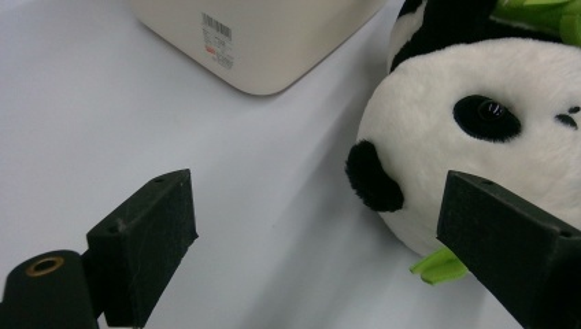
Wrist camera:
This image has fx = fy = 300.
Compute the depth of the surface at column 126, row 135 in camera coordinates. I need it in millimeters. Tell me briefly.
Answer:
About 209 millimeters from the camera.
For the surface at column 451, row 19 and the surface at column 341, row 148, which is farther from the camera? Answer in a sentence.
Answer:
The surface at column 341, row 148 is the farther one.
the depth at the surface at column 462, row 239? I need it in millimeters. Tell me briefly.
Answer:
Estimated at 88 millimeters.
farther from camera: the surface at column 165, row 98 than the surface at column 404, row 110? Yes or no?
Answer:
yes
What's the depth to the surface at column 265, row 74? I need it in millimeters. Answer in a sentence.
Answer:
The camera is 211 millimeters from the surface at column 265, row 74.
